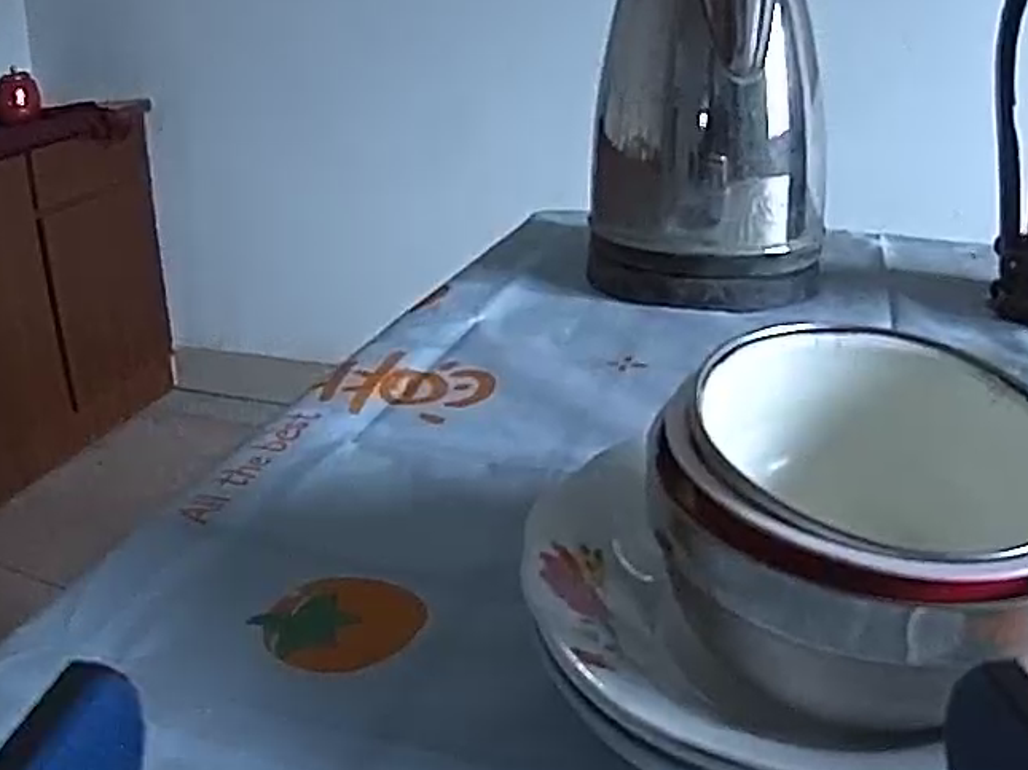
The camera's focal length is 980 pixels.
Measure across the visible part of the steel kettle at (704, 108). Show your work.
Real size: about 14.4 cm
Opposite edges: (597, 106), (820, 111)
Size in pixels = sqrt((820 - 597)^2 + (111 - 106)^2) = 223 px
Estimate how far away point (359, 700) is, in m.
0.28
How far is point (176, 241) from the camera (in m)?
2.40
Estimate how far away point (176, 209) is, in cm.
235.7
